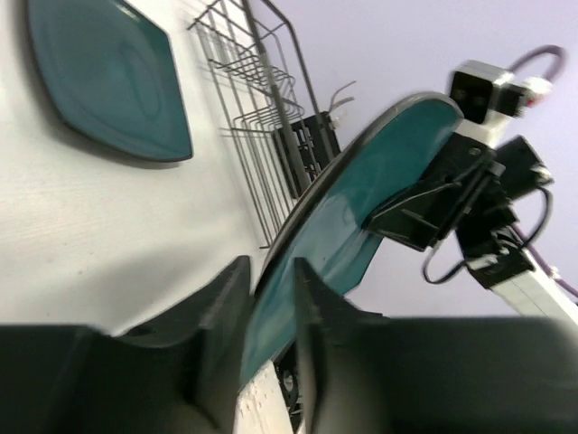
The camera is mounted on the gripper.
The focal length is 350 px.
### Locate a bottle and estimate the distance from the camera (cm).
Not in frame

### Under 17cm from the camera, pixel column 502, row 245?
No

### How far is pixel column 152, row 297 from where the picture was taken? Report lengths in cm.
33.2cm

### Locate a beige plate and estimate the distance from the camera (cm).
Not in this picture

